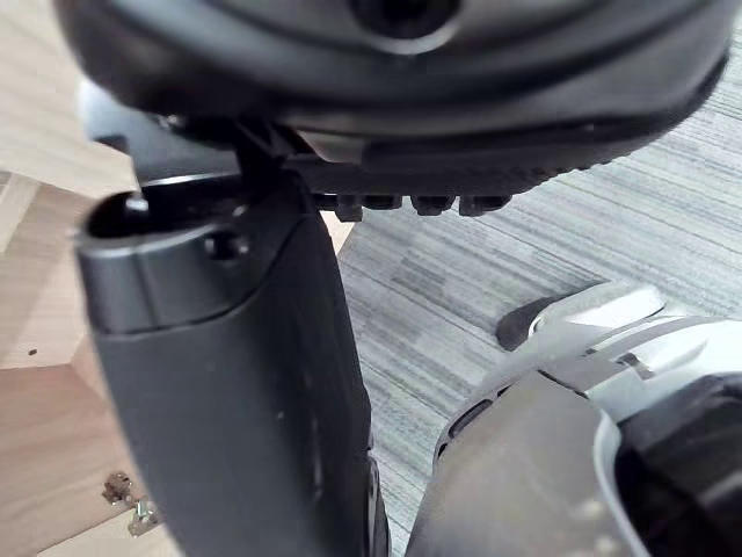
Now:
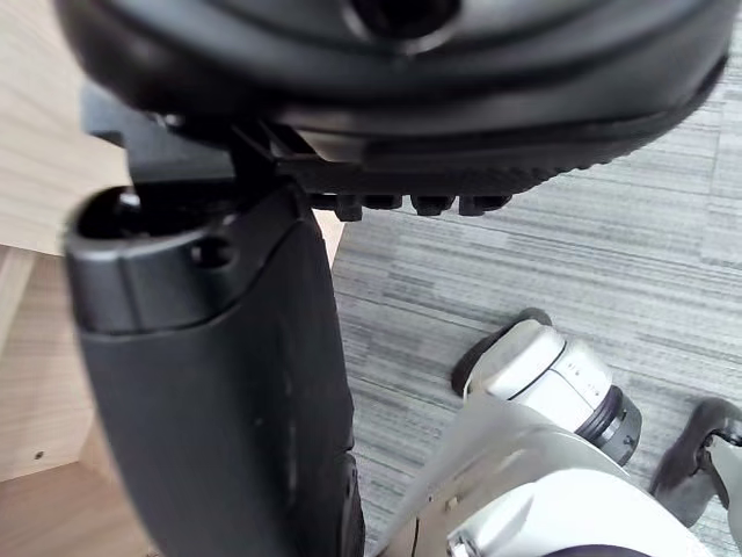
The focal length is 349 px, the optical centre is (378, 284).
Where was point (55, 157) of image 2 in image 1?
[71, 80]
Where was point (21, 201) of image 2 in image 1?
[30, 121]
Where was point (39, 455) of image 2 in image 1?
[33, 352]
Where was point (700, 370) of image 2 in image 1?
hidden
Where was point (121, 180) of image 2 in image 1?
hidden
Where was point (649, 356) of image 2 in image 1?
hidden
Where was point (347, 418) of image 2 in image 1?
on the gripper
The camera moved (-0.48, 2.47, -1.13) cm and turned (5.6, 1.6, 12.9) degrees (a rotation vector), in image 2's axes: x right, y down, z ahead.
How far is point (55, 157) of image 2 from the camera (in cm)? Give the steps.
In image 1: (71, 80)
Lens distortion: small
With the camera's turn undone = (71, 80) rotated by (-5.6, -1.6, -12.9) degrees = (33, 190)
Shift in y = 190 - 157 = 33 px
Pixels from centre = 190 - 284 = -94 px
Depth = (focal length * move down - pixels from centre * move ahead) / shift = (349 * 2.47 - (-94) * (-1.13)) / 33 = (862.03 - 106.22) / 33 = 755.81 / 33 = 22.9 cm
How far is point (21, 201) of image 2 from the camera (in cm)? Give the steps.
In image 1: (30, 121)
Lens distortion: too large to triangulate
Depth: about 22.1 cm
